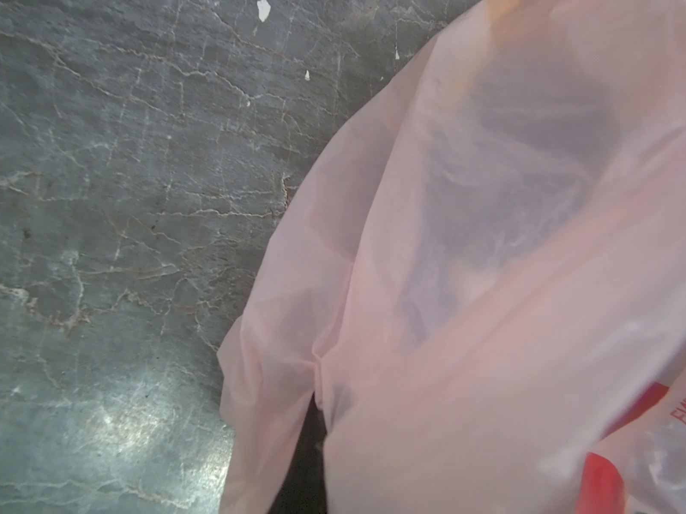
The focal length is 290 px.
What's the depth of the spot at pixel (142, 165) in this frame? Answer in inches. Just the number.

4.5

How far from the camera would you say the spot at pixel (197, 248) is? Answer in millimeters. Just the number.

120

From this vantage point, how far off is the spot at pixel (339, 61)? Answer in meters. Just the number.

0.143

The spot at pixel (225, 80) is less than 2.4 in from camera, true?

Nope

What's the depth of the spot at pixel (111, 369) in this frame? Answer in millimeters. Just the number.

109

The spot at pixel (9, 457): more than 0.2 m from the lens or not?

Nope

